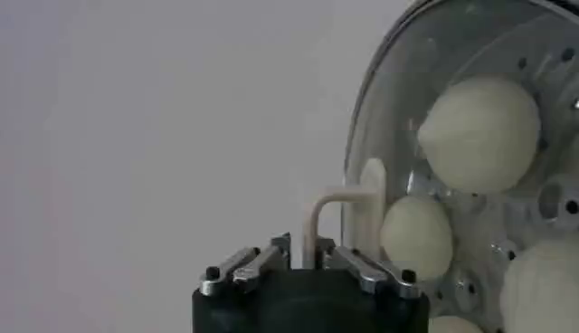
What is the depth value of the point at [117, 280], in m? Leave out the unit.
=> 0.506
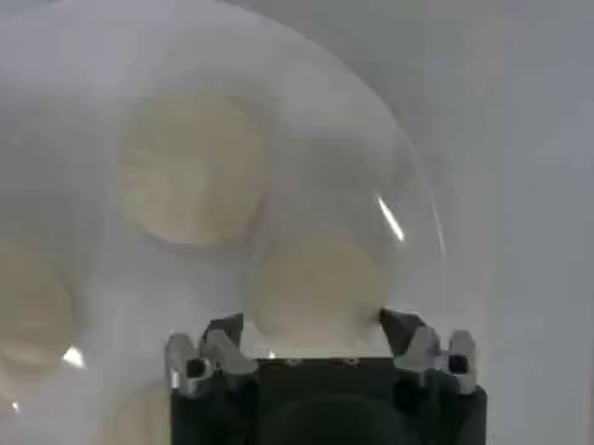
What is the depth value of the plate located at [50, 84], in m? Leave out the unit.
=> 0.192
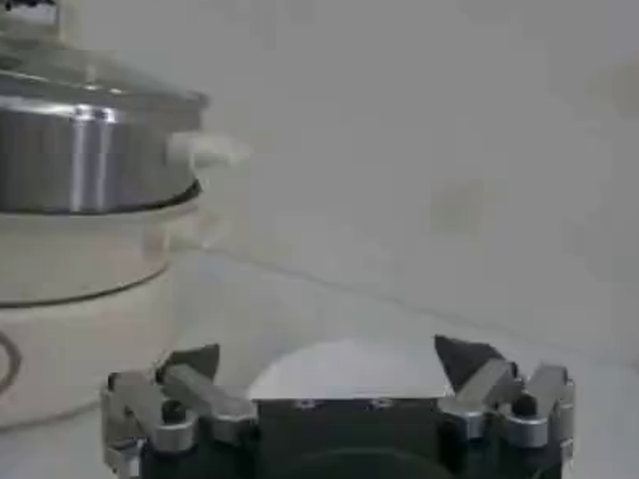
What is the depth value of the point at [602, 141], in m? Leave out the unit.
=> 0.588
